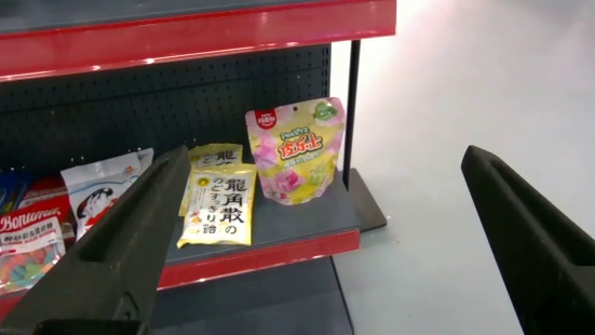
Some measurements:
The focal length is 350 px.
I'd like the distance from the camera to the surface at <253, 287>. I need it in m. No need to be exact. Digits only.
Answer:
1.0
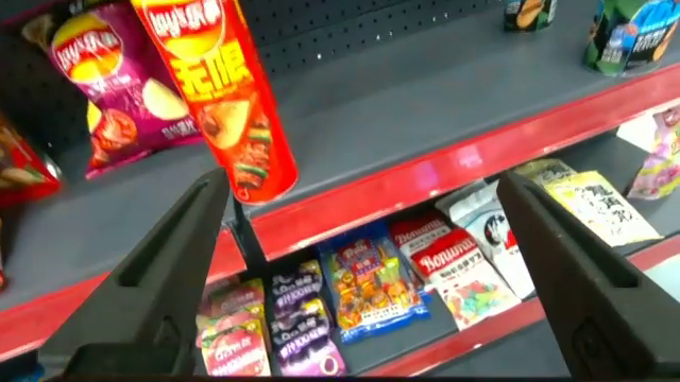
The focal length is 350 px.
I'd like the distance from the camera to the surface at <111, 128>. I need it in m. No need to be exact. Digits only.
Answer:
0.4
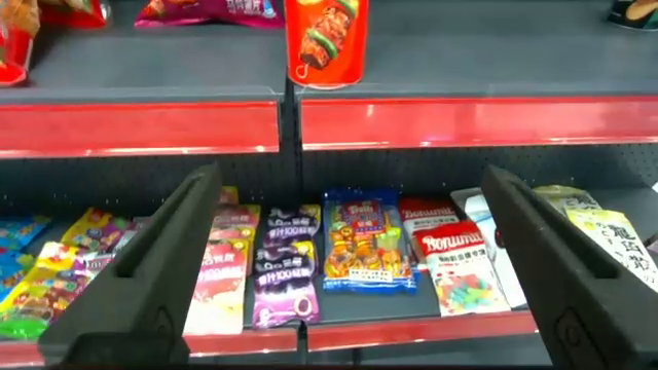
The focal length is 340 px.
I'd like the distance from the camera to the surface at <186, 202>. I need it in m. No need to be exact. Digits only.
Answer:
0.1
